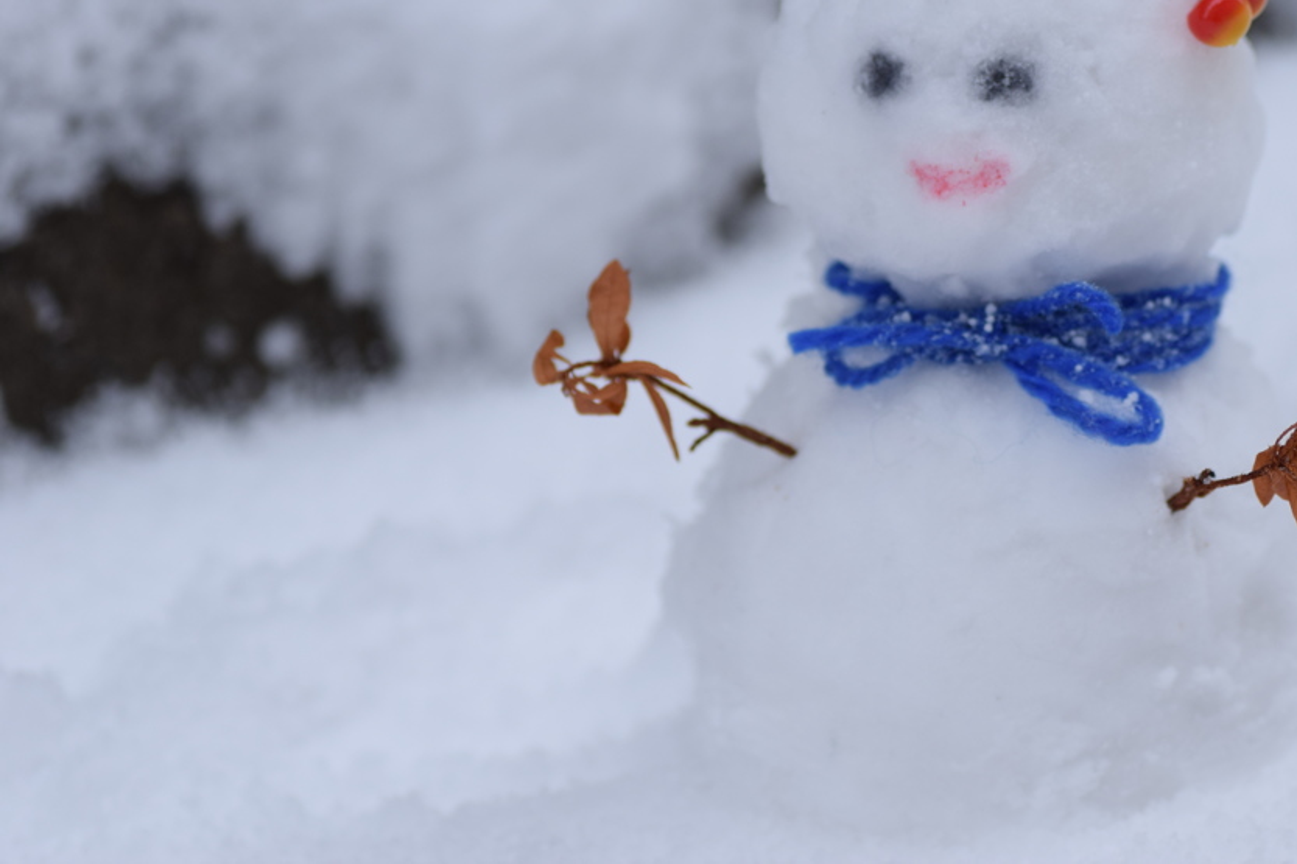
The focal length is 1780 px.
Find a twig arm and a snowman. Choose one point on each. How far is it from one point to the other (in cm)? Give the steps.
Twig arm: pixel (726, 424), depth: about 29.1 cm
Snowman: pixel (992, 389), depth: about 29.1 cm
Gap in the image plane: about 4.4 cm
Depth gap = 29.1 - 29.1 = 0.0 cm
Straight-line distance = sqrt(gap in the image plane^2 + depth gap^2) = sqrt(4.4^2 + 0.0^2) = 4.4 cm
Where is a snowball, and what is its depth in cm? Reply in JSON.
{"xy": [1003, 103], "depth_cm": 27.7}
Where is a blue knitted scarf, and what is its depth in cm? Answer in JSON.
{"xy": [1036, 343], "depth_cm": 28.2}
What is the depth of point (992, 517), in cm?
28.2
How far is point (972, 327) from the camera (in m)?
0.29
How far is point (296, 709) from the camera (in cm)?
35.8
